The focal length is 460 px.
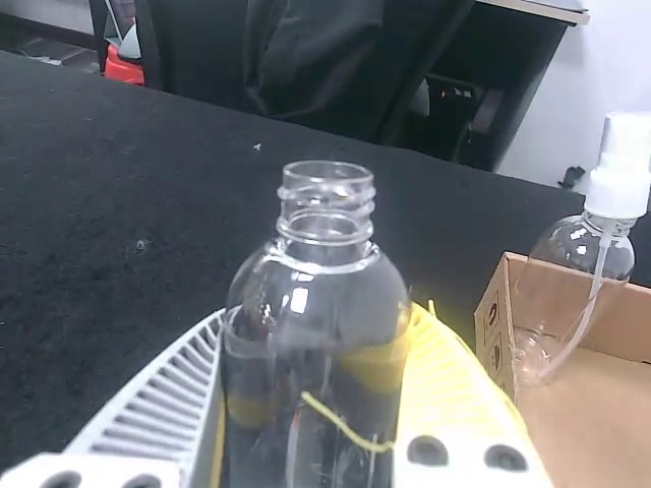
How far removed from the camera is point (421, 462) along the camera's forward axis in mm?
78

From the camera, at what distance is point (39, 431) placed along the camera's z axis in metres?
0.26

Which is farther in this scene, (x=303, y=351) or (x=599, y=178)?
(x=599, y=178)

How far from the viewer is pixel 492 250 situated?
44.1 centimetres

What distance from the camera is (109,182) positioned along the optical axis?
49.6 centimetres

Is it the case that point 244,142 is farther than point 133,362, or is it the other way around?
point 244,142

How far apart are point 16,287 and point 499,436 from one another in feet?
1.27

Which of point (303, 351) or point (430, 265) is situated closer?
point (303, 351)

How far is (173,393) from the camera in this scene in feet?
0.31

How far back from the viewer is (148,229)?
0.42 meters

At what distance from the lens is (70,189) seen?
0.48 m

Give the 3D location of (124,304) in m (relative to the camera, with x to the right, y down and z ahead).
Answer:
(-0.153, 0.043, 0.352)

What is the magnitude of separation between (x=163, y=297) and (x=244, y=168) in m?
0.23

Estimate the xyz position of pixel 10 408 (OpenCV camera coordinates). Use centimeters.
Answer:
(-18.5, 9.5, 27.1)

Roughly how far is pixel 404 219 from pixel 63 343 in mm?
319

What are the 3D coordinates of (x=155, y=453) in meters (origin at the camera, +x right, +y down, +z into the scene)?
(-0.030, 0.036, 0.082)

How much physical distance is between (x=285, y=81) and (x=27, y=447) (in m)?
0.63

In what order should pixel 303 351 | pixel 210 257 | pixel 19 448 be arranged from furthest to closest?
pixel 210 257 → pixel 19 448 → pixel 303 351

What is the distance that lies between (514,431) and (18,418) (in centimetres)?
28.7

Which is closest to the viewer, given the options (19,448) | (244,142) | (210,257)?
(19,448)

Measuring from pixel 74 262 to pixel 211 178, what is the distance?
0.18 meters

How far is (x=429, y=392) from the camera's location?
0.315 feet

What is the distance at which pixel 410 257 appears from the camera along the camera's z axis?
0.42m
